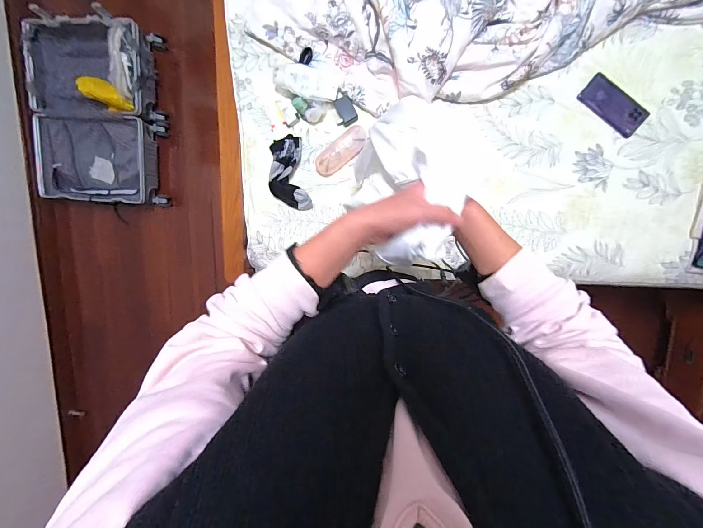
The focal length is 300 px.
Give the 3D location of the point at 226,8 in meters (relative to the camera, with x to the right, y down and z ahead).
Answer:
(-0.342, -0.697, 0.818)

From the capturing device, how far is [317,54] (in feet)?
2.589

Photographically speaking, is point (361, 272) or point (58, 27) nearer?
point (361, 272)

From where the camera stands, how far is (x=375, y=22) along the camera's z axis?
2.307 ft

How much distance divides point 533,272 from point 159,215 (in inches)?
66.16

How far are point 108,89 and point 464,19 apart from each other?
1.610 meters

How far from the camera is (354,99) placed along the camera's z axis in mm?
793

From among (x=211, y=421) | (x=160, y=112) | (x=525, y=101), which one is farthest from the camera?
(x=160, y=112)

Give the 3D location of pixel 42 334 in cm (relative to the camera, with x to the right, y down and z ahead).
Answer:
(-176.5, 40.1, 171.3)

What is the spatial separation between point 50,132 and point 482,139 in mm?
1989

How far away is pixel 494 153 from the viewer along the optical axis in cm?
79.3

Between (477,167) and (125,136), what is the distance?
5.469ft

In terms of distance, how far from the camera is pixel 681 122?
791 mm

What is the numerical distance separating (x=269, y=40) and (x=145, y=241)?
4.192 feet

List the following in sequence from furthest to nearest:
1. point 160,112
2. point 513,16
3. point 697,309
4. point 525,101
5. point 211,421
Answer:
1. point 160,112
2. point 697,309
3. point 525,101
4. point 513,16
5. point 211,421

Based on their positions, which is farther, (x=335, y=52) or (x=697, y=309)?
(x=697, y=309)

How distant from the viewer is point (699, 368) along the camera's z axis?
124.3 cm

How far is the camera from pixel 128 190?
156.4 centimetres

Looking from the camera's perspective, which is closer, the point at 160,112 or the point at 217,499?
the point at 217,499

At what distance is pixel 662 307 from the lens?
1.363 meters

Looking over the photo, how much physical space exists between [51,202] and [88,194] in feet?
0.892

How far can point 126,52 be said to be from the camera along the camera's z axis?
135.2 cm

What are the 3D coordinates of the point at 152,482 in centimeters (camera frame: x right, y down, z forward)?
(-11.3, 12.4, 17.0)
